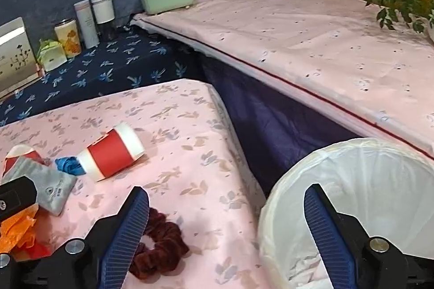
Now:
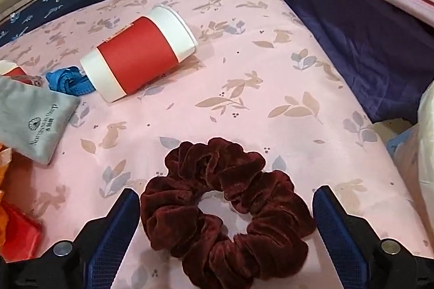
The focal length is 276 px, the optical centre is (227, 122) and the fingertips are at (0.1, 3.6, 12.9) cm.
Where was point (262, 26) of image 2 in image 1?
[189, 134]
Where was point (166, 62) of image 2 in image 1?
[127, 160]
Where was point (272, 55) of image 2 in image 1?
[190, 155]
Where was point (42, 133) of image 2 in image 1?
[55, 197]
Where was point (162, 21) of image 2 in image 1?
[124, 135]
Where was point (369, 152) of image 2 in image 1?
[230, 215]
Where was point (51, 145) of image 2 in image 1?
[60, 204]
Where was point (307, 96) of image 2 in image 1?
[203, 182]
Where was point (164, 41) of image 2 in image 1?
[125, 149]
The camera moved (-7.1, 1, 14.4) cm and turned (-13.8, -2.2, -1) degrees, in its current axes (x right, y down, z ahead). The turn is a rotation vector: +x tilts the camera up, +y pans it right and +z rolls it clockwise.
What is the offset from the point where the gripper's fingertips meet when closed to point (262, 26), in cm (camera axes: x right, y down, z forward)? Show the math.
Match in image 1: (189, 134)
Lens distortion: small
Corrected for the turn = (189, 134) rotated by (13.8, 2.2, 1) degrees = (200, 66)
Parallax in x = 200 - 262 = -62 px
Pixels from centre = 200 - 227 = -27 px
Depth = (focal length * move right - pixels from centre * move ahead) / parallax = (276 * (-7.1) - (-27) * 14.4) / (-62) = (-1959.6 - (-388.8)) / (-62) = -1570.8 / (-62) = 25.3 cm
Right of the camera ≈ 3.4 cm
Down from the camera ≈ -9.2 cm
Offset = (right, down, depth) - fingertips = (3.4, -9.2, 25.3) - (0.1, 3.6, 12.9) = (3.3, -12.8, 12.4) cm
Is that point where the fingertips would close? no
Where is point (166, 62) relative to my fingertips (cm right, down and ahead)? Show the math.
Match in image 1: (127, 160)
Lens distortion: too large to triangulate
Estimated depth ≈ 20.3 cm
Right of the camera = (x - centre x) * depth / focal length = (166 - 227) * 20.3 / 276 = -4.5 cm
Down from the camera = (y - centre y) * depth / focal length = (62 - 122) * 20.3 / 276 = -4.4 cm
Offset = (right, down, depth) - fingertips = (-4.5, -4.4, 20.3) - (0.1, 3.6, 12.9) = (-4.6, -8.0, 7.4) cm
Is that point where the fingertips would close? no
